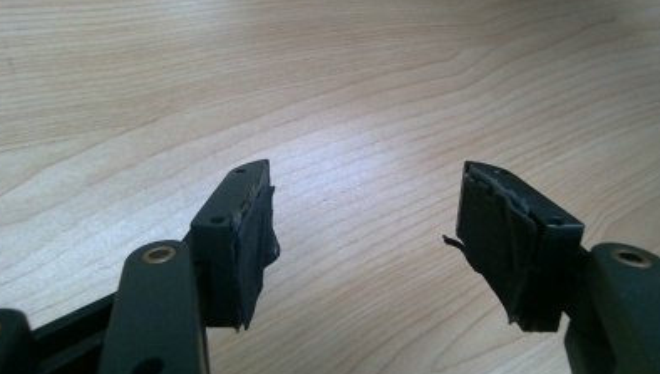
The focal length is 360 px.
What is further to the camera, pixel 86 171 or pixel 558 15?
pixel 558 15

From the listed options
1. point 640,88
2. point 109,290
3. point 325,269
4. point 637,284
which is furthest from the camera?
point 640,88

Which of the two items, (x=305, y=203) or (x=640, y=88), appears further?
(x=640, y=88)

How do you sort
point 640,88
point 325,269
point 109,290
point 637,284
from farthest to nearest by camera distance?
point 640,88
point 325,269
point 109,290
point 637,284

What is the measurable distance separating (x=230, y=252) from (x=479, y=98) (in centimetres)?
17.3

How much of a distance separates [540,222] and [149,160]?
129mm

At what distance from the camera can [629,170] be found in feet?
0.695

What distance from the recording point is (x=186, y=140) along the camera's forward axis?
0.472ft

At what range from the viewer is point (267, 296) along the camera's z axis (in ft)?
0.435

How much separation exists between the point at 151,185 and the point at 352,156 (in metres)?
0.082

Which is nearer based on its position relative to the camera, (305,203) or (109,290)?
(109,290)

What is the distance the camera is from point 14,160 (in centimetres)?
12.4

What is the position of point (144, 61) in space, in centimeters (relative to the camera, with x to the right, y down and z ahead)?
(-7.7, -5.2, 15.0)

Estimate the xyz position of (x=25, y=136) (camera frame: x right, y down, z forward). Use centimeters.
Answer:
(-10.8, -1.8, 12.8)

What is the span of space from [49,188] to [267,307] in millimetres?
86

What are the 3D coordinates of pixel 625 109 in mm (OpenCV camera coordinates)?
(189, -49, 230)

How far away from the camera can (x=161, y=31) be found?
0.157m

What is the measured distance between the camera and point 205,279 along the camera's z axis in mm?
72

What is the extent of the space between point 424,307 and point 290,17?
0.488 feet

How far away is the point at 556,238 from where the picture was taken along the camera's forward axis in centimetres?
6.8

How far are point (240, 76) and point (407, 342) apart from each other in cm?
13.1

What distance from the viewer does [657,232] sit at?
0.201 metres

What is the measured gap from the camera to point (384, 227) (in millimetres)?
155
